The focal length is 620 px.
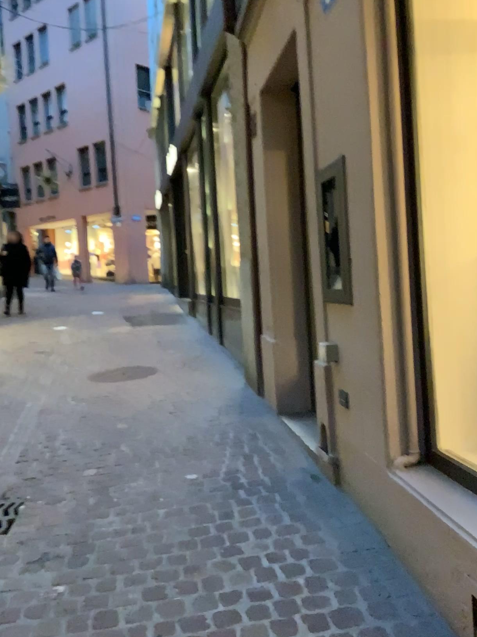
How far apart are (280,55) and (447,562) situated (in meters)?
2.94

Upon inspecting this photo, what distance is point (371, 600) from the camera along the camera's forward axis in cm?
218

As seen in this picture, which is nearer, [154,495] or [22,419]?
[154,495]

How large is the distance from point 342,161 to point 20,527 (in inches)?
87.7

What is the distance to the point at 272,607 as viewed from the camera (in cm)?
219

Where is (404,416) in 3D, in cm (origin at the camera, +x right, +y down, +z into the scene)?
(65, 38, 247)

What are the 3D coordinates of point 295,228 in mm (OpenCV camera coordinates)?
(390, -615, 4266)

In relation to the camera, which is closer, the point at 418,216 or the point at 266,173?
the point at 418,216

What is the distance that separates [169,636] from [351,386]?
1.28 m

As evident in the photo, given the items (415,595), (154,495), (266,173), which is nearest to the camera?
(415,595)

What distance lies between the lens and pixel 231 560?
2.51 m

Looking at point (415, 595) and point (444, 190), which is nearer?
point (415, 595)

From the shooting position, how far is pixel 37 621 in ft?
7.17

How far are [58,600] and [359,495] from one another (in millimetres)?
1356

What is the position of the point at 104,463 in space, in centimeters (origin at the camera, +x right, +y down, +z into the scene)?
(-80, 87, 375)

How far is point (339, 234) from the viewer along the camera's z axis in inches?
109

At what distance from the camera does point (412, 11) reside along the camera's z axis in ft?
7.79

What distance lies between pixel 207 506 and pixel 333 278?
124cm

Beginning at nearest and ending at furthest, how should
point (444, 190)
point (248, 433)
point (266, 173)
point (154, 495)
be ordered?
point (444, 190)
point (154, 495)
point (248, 433)
point (266, 173)

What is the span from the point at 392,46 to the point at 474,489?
5.34 ft

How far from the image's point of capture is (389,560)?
243 cm

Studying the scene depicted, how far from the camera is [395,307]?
96.6 inches

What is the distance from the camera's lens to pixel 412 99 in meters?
2.39
